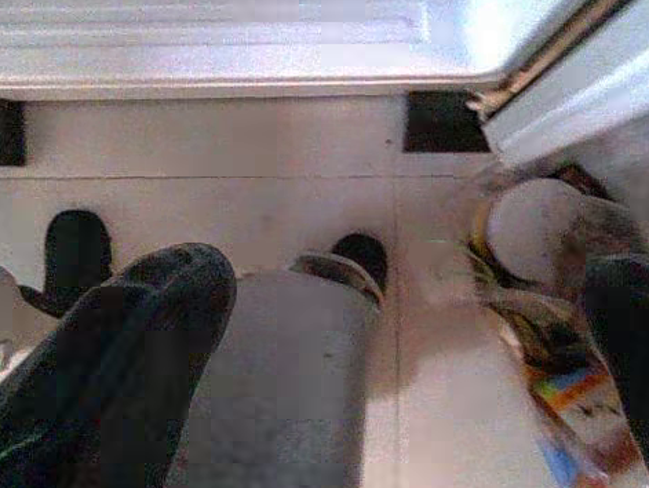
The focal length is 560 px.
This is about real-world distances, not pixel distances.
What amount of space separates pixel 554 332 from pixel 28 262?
22.24 inches

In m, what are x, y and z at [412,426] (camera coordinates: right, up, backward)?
(0.099, -0.203, -0.625)

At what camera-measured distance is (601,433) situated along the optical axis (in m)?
0.37

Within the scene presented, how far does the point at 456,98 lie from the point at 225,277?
47.7 cm

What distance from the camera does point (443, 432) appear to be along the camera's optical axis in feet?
2.03

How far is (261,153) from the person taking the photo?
0.61m

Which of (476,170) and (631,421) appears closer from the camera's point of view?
(631,421)

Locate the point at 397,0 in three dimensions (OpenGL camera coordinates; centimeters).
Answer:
(6.4, 21.1, -47.0)

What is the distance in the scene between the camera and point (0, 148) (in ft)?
2.05

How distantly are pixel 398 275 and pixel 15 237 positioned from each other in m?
0.43

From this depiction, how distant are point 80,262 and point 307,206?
24.4cm

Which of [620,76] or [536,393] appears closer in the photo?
[620,76]

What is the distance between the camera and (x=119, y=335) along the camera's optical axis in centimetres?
6.9

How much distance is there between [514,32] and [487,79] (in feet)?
0.21

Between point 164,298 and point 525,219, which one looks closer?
point 164,298

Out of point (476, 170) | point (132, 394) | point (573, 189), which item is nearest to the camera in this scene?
point (132, 394)

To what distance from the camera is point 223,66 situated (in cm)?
50.3

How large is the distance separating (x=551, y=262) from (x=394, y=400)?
0.859 feet

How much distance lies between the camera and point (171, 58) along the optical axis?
1.661 ft

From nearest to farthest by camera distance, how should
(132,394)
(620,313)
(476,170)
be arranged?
(132,394) < (620,313) < (476,170)

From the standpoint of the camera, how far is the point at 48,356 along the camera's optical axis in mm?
67

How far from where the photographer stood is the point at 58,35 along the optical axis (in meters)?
0.52

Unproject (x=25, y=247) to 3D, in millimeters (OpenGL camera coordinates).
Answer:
(-336, -3, -654)
